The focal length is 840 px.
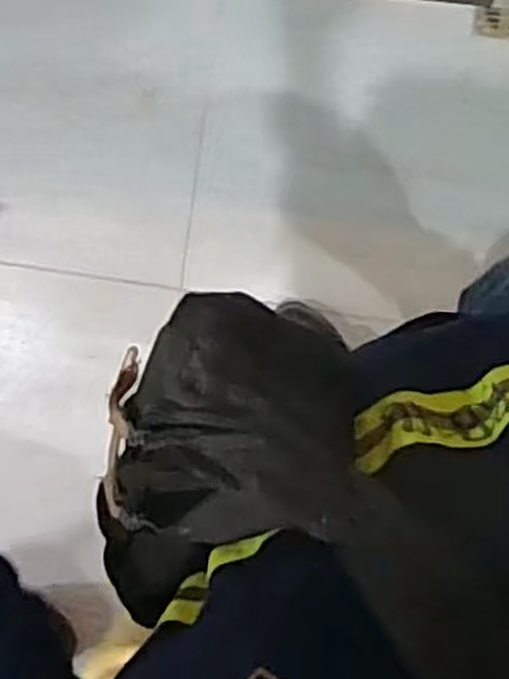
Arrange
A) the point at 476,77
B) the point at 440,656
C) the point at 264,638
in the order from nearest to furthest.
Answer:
the point at 440,656
the point at 264,638
the point at 476,77

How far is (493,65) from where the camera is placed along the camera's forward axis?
4.712 ft

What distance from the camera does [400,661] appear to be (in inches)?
10.71

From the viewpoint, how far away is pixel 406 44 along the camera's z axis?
57.21 inches

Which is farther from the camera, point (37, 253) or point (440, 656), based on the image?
point (37, 253)

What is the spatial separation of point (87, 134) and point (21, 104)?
0.497ft

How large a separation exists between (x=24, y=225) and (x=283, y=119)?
527 mm

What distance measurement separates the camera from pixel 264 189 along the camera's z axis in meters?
1.531

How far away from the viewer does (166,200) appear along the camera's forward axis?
60.52 inches

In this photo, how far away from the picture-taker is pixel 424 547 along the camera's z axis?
298 mm

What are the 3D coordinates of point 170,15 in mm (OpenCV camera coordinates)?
(-158, -611, 1531)

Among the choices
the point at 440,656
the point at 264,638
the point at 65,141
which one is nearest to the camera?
the point at 440,656

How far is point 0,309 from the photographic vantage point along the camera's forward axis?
1.557m

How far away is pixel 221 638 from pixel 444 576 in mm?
91

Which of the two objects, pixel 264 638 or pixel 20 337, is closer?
pixel 264 638

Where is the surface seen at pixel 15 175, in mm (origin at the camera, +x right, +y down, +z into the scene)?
(-464, -318, 1593)

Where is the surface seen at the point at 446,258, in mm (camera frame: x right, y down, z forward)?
(335, -145, 1504)

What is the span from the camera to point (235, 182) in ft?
5.009

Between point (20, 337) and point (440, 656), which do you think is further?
point (20, 337)

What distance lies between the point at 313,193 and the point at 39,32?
62.9 centimetres

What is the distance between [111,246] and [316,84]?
1.579 feet

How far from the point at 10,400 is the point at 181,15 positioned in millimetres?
790

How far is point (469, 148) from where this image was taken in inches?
58.05
